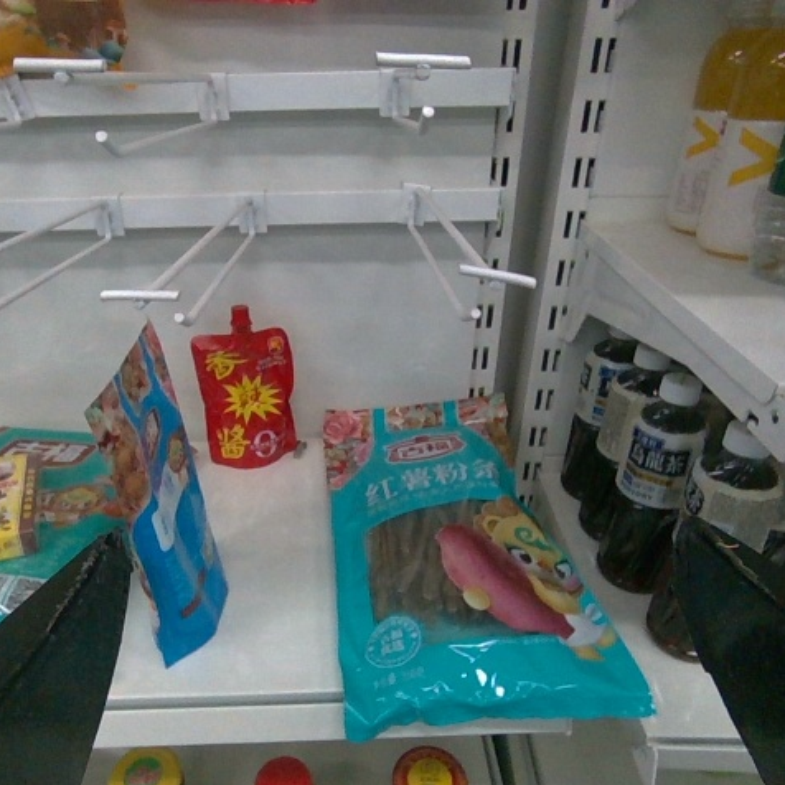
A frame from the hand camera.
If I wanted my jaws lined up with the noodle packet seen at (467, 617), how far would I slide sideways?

8.6 centimetres right

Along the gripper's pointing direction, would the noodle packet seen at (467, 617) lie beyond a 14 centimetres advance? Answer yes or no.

yes

